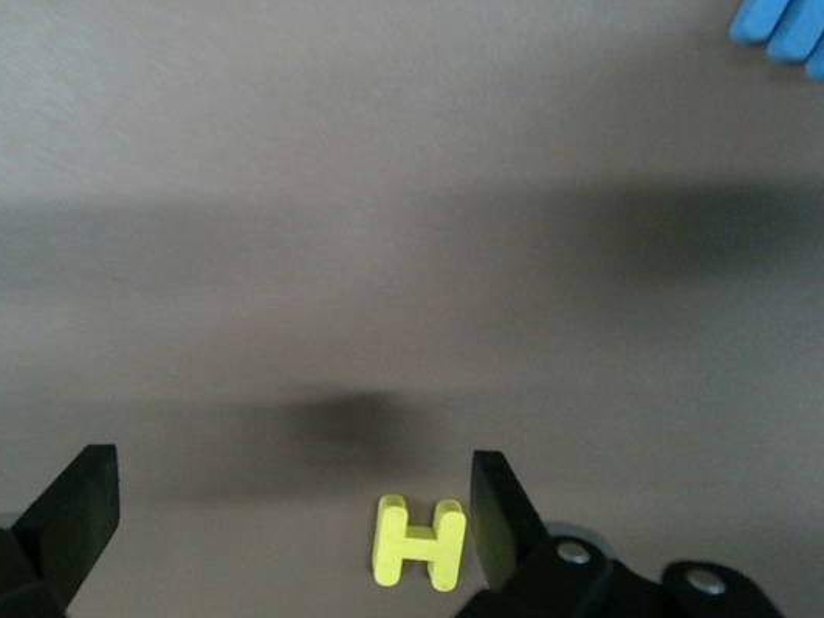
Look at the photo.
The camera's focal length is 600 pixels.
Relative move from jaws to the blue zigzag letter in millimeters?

143 millimeters to the right; 131 millimeters up; 23 millimeters forward.

